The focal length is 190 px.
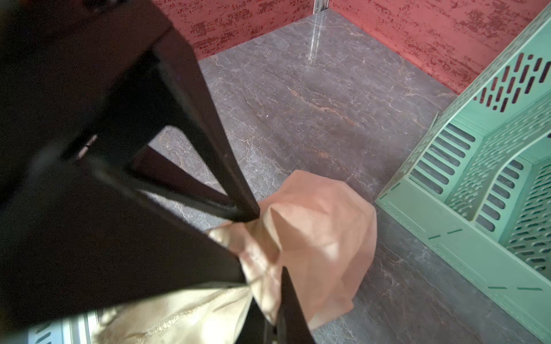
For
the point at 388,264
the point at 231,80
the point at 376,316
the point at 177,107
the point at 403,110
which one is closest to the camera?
the point at 177,107

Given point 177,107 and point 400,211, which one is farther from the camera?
point 400,211

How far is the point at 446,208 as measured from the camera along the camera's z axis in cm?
23.2

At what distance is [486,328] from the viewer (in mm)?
249

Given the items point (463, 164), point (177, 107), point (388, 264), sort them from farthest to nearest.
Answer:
point (463, 164) → point (388, 264) → point (177, 107)

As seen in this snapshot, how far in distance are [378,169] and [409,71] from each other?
11.31 inches

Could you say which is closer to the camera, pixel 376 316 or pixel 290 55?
pixel 376 316

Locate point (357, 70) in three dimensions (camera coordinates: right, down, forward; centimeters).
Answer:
(21.2, -22.7, 47.8)

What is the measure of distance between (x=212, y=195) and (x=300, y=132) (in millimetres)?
321

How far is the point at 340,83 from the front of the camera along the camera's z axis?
458mm

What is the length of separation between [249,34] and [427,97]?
51.3 centimetres

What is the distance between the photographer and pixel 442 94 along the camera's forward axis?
0.43 meters

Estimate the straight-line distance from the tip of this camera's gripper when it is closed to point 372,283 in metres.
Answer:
0.25

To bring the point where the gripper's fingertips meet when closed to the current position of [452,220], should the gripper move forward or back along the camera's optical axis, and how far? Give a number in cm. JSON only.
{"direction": "forward", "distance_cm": 13.9}

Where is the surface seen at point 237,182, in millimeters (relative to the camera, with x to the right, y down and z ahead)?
(-15, 6, 84)

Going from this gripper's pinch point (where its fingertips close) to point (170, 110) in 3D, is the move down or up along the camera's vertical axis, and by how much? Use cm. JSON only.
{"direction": "up", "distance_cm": 6.8}

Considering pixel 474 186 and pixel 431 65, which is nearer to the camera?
pixel 474 186

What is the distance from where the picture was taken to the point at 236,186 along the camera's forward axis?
0.09 meters

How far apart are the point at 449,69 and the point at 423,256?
42.3cm

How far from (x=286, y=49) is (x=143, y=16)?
1.790 feet

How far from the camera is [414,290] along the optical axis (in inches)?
10.59

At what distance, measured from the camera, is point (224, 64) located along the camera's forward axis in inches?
19.67

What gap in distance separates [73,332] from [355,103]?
58.6 cm

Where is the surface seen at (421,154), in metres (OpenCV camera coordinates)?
(0.204, -0.017, 0.262)

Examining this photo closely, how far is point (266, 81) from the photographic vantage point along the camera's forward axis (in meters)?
0.47

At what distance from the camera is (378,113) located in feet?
1.36

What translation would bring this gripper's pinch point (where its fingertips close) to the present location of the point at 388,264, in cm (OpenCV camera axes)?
(17.0, 8.2, 18.9)
